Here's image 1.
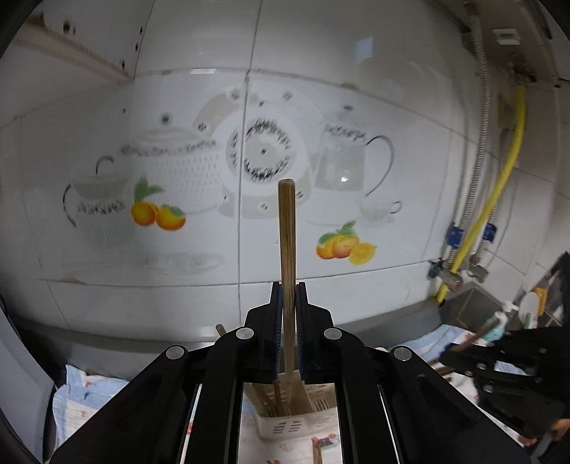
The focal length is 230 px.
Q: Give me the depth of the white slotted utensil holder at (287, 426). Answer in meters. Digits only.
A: 0.212
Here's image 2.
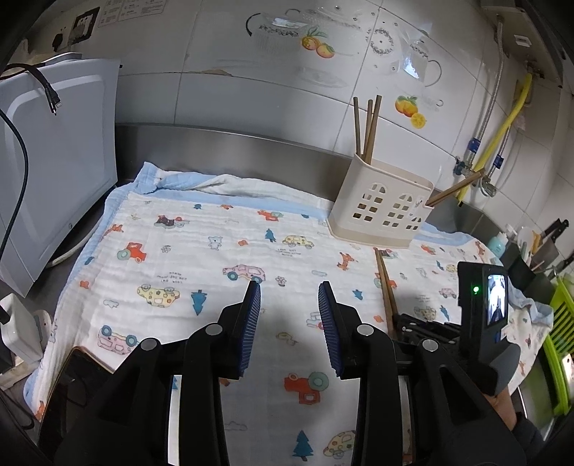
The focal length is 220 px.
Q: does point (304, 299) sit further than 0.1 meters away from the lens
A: Yes
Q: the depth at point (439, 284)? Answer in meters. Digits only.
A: 0.354
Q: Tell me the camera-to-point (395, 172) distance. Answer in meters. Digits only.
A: 0.376
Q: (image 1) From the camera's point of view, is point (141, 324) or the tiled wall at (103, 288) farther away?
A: point (141, 324)
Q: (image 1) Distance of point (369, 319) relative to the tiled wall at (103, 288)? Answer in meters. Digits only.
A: 0.447
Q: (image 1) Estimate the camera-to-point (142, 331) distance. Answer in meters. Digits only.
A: 0.275
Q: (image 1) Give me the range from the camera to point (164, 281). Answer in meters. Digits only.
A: 0.255
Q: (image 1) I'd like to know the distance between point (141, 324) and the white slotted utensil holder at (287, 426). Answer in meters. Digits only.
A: 0.253
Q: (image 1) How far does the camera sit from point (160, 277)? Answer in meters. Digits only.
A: 0.251
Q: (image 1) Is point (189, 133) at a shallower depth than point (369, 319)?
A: Yes
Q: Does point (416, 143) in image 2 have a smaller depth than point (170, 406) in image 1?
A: No
